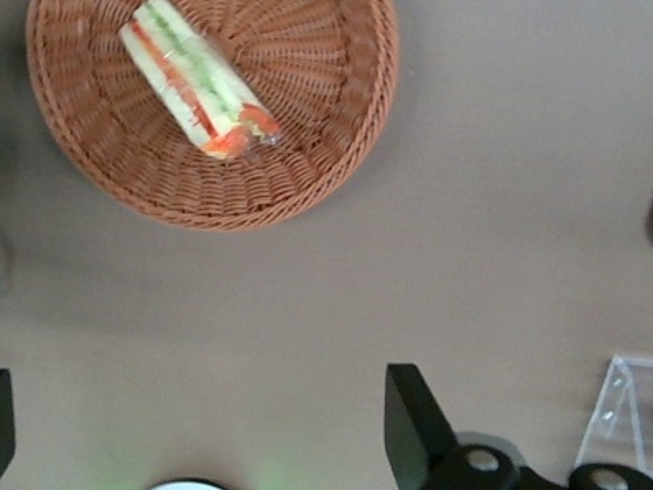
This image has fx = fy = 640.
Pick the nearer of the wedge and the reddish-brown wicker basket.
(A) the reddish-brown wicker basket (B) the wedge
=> (B)
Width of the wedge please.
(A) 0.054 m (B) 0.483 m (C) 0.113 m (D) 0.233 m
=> (A)
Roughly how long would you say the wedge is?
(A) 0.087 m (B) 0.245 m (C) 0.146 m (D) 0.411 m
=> (C)
